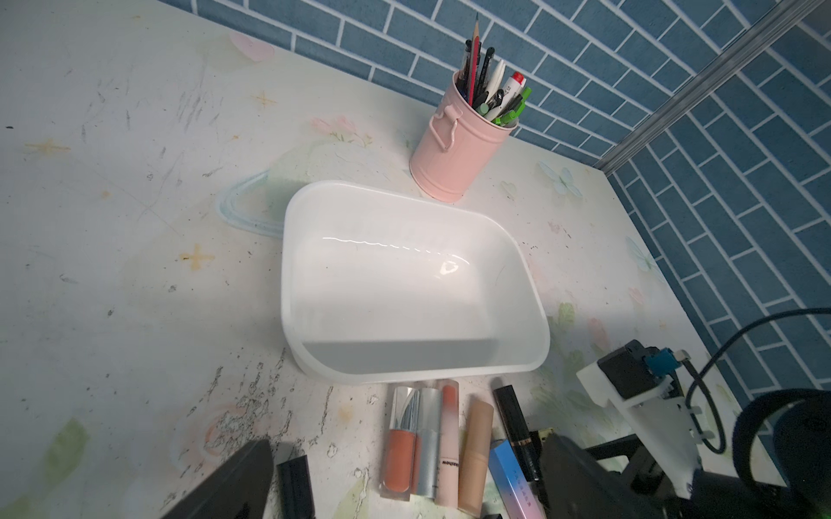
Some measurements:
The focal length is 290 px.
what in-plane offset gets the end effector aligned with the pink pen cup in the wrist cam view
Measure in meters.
Roughly 0.066 meters to the right and 0.070 meters up.
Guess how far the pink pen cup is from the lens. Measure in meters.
It's 0.336 meters away.
